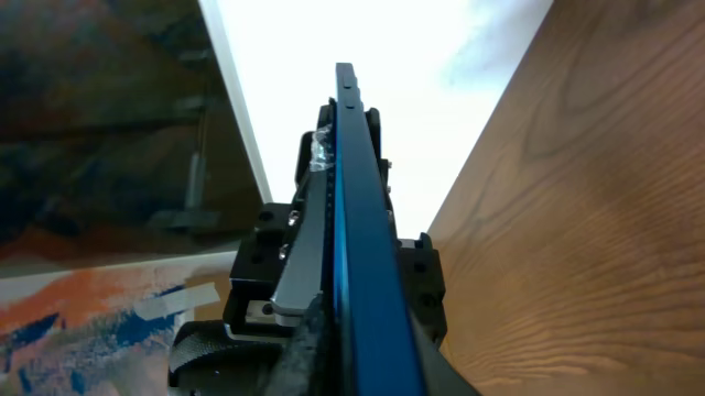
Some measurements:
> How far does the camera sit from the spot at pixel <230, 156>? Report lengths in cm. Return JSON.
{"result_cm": 113}
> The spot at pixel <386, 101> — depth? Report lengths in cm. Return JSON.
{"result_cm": 47}
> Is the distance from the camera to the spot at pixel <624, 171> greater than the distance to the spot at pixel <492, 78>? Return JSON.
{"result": false}
